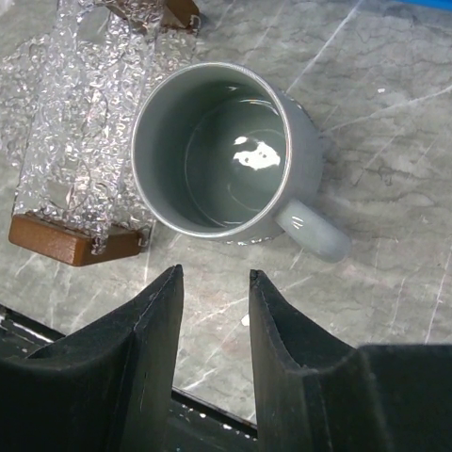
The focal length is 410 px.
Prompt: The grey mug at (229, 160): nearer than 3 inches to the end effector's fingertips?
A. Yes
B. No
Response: B. No

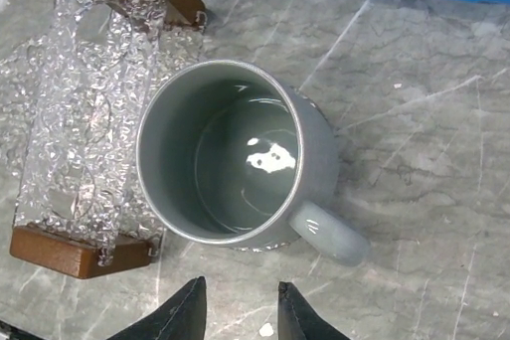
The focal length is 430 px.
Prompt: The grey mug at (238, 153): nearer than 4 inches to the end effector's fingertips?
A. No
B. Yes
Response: A. No

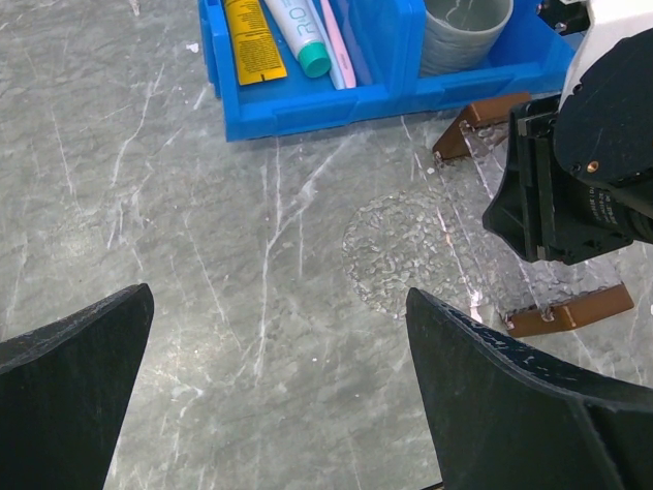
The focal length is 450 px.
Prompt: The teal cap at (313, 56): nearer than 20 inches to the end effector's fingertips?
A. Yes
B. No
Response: A. Yes

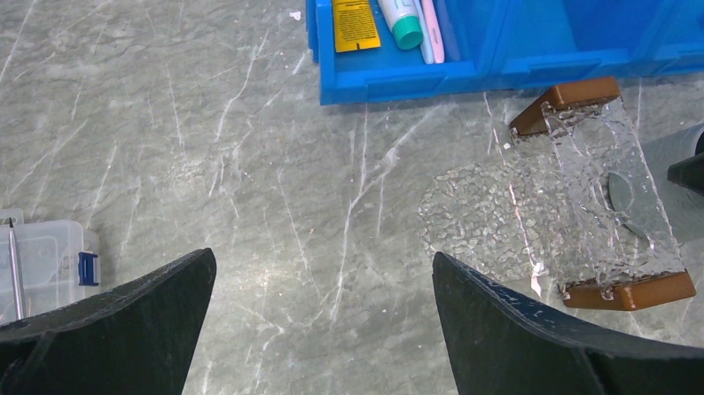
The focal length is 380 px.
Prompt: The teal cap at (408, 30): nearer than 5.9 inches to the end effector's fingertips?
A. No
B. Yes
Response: A. No

